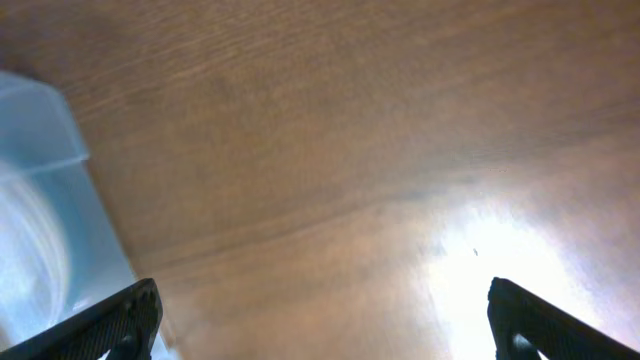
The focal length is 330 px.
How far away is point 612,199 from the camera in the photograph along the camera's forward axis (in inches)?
12.19

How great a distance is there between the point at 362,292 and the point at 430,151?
15.2 centimetres

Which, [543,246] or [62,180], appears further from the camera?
[543,246]

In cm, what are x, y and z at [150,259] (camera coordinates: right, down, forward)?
(-16.1, 7.8, 31.2)

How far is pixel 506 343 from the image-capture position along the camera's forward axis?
82mm

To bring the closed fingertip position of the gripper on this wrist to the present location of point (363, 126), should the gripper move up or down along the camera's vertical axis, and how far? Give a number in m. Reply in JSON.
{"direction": "up", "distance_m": 0.083}

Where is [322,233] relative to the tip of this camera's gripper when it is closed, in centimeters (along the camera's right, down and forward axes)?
(0.5, 1.7, 21.6)

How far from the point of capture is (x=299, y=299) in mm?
321

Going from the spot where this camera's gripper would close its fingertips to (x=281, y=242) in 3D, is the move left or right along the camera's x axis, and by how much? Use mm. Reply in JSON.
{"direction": "left", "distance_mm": 34}

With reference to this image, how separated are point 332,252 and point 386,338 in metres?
0.109

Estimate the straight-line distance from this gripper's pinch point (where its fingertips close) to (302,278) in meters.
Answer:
0.232

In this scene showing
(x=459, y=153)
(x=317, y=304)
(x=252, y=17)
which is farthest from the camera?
(x=317, y=304)

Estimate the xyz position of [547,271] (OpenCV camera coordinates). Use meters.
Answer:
(0.230, 0.092, 0.320)

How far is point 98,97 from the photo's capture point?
28.8cm

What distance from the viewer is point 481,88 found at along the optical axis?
292 millimetres

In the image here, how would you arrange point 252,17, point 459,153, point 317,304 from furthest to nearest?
point 317,304 → point 459,153 → point 252,17

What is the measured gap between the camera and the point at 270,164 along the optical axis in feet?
0.983

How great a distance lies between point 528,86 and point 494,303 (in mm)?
276

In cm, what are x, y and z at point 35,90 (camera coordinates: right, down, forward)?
(-25.0, -7.9, 28.5)

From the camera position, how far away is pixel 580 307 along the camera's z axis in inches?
12.88

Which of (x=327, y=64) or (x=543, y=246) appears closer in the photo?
(x=327, y=64)

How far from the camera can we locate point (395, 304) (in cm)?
32.4

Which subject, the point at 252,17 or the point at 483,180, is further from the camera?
the point at 483,180

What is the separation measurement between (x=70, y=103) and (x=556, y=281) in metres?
0.493

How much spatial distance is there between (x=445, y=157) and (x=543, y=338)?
9.79 inches

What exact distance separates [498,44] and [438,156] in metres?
0.111

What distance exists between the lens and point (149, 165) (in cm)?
29.8
